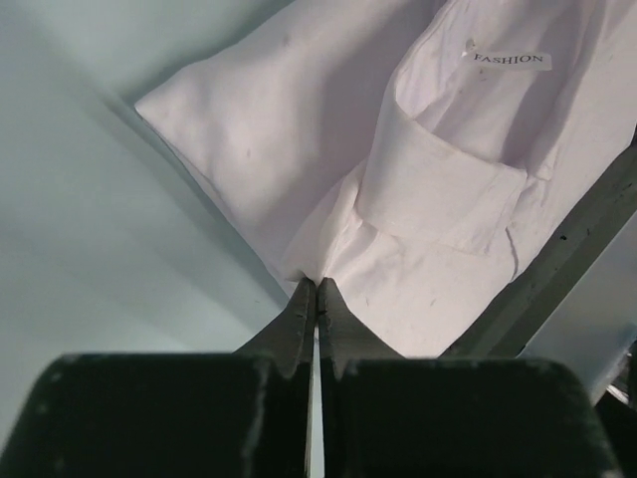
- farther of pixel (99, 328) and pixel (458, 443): pixel (99, 328)
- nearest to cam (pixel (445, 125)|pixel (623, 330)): pixel (445, 125)
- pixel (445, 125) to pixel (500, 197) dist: 4.9 centimetres
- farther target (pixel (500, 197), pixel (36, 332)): pixel (500, 197)
